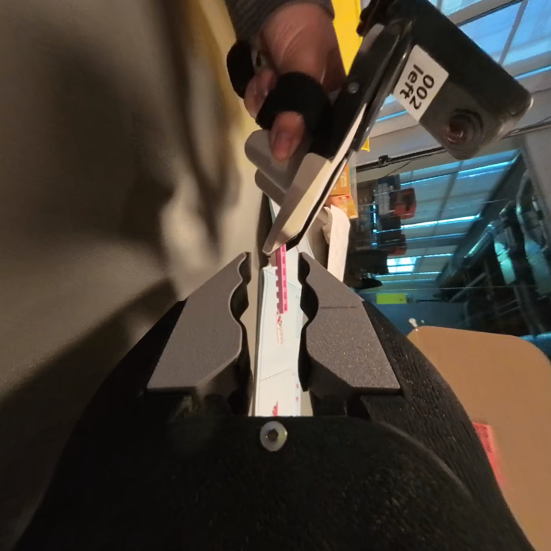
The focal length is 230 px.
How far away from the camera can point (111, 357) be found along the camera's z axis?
0.097m

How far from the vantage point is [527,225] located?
304.2 cm

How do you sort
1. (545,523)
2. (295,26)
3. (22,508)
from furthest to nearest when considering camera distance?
1. (545,523)
2. (295,26)
3. (22,508)

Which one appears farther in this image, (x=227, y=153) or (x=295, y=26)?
(x=227, y=153)

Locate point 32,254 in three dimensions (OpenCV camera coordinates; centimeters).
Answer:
(-8.0, -0.7, 7.6)

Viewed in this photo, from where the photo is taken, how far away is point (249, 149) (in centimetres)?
14.8

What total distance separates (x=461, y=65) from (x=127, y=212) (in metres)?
0.208

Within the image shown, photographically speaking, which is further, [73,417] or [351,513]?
[73,417]

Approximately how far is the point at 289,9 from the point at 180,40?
0.068m

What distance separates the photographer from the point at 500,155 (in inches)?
134.75

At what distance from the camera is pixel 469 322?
472.6cm

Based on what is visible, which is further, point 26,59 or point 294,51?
point 294,51

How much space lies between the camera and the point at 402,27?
12.9 cm

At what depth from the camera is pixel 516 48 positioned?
2.336 meters

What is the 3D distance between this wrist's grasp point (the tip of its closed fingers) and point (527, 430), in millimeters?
520

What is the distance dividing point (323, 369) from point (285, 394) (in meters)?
0.220

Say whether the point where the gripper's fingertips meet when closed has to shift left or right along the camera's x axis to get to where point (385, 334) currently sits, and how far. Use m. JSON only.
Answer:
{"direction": "right", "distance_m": 0.038}

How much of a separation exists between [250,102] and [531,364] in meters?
0.600

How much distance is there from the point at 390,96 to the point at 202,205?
373.4 cm

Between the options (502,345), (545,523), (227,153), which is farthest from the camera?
(502,345)

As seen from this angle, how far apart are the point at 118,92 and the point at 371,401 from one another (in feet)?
0.522

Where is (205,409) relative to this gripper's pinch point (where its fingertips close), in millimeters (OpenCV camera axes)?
(-17, 47, -95)

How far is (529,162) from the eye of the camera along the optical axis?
8.331 feet

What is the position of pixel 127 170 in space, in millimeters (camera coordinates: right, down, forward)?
(-69, -49, 108)

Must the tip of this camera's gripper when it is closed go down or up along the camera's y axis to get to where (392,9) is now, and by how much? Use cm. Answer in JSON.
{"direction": "up", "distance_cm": 15.8}

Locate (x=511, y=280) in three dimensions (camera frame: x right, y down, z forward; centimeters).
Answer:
(365.1, 7.8, 358.0)

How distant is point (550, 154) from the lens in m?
2.445
